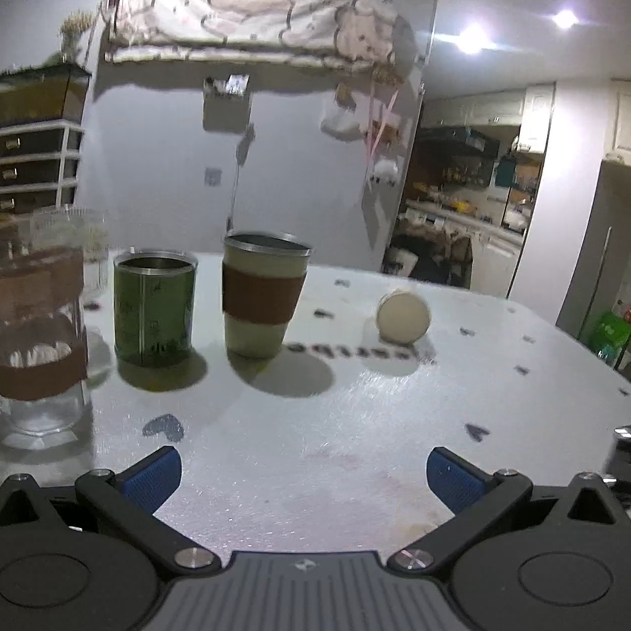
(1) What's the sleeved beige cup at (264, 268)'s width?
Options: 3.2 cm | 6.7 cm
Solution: 6.7 cm
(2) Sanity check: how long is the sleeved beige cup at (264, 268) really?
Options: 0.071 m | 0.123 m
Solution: 0.123 m
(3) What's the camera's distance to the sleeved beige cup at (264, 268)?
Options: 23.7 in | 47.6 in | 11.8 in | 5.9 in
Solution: 11.8 in
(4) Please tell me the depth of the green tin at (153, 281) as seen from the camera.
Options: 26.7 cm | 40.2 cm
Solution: 26.7 cm
